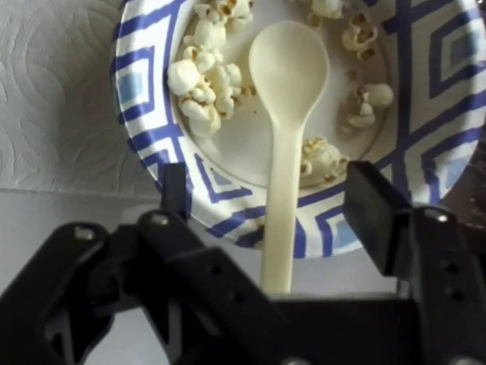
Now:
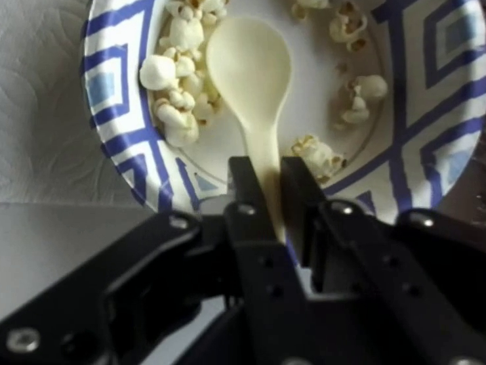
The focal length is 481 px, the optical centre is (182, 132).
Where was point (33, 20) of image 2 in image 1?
[63, 19]
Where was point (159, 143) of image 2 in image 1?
[180, 139]
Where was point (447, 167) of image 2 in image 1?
[446, 173]
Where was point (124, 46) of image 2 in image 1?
[151, 48]
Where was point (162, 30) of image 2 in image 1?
[187, 29]
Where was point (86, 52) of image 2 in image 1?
[117, 53]
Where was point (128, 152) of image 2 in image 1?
[153, 147]
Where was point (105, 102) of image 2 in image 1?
[134, 100]
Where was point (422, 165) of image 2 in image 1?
[423, 169]
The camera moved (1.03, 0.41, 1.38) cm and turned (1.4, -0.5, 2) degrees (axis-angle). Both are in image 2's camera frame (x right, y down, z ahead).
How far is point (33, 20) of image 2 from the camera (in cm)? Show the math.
Match in image 1: (63, 19)
Lens distortion: small
Without the rotation = (63, 19) rotated by (-1.4, 0.5, -2) degrees = (64, 36)
Shift in x = 64 - 33 = 31 px
Pixels from centre = 64 - 182 = -118 px
Depth = (focal length * move right - pixels from centre * move ahead) / shift = (481 * 1.03 - (-118) * 1.38) / 31 = (495.43 - (-162.84)) / 31 = 658.27 / 31 = 21.2 cm
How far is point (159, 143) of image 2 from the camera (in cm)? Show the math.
Match in image 1: (180, 139)
Lens distortion: small
Without the rotation = (180, 139) rotated by (-1.4, 0.5, -2) degrees = (185, 151)
Shift in x = 185 - 159 = 26 px
Pixels from centre = 185 - 182 = 3 px
Depth = (focal length * move right - pixels from centre * move ahead) / shift = (481 * 1.03 - 3 * 1.38) / 26 = (495.43 - 4.14) / 26 = 491.29 / 26 = 18.9 cm
